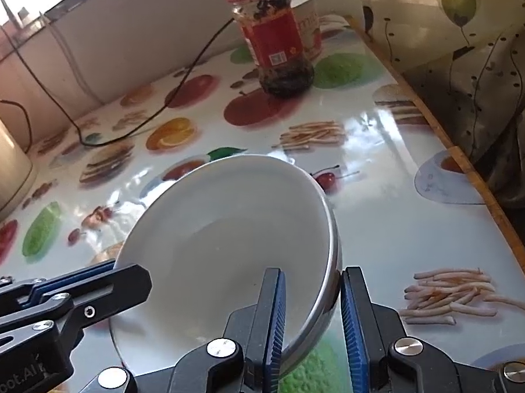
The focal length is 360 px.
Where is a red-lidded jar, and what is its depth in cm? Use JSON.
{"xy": [261, 2], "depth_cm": 32.6}
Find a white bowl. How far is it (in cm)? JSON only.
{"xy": [239, 216], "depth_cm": 16.4}
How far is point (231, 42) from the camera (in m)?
0.574
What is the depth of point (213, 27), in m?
0.551
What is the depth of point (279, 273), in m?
0.117
